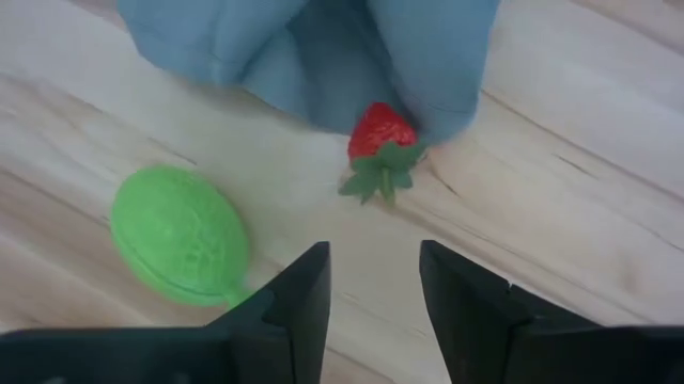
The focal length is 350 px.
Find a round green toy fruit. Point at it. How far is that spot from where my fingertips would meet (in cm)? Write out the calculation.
Where the fingertips would meet: pixel (376, 253), depth ≈ 10.9 cm
Round green toy fruit: pixel (179, 235), depth ≈ 13.7 cm
Ahead = object depth − fingertip depth = 13.7 − 10.9 = 2.8 cm
Right of the fingertips ≈ -7.6 cm
Down from the fingertips ≈ -0.2 cm
Straight-line distance = √(ahead² + right² + down²) = √(2.8² + (-7.6)² + (-0.2)²) = 8.1 cm
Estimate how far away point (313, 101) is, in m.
0.166
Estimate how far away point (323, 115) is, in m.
0.172
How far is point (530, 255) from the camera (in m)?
0.171
